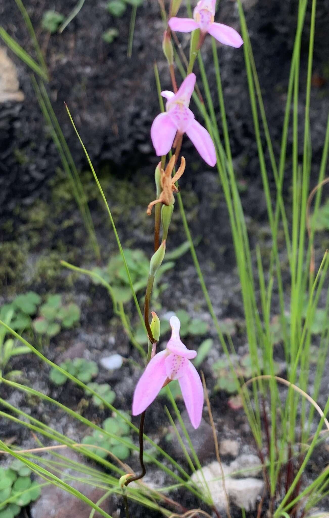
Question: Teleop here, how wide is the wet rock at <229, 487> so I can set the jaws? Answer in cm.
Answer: 1.3 centimetres

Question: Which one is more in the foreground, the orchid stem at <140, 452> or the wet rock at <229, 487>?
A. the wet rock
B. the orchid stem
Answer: B.

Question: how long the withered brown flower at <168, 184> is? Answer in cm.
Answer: 1.2 centimetres

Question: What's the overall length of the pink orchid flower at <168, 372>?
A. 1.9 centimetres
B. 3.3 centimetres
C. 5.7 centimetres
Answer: A.

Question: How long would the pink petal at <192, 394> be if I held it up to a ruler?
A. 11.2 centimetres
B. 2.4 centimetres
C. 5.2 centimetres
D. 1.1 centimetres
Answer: D.

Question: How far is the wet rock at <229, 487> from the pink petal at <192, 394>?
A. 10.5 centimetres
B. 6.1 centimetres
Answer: B.

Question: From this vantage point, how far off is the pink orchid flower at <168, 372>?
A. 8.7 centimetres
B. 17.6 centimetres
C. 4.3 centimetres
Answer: A.

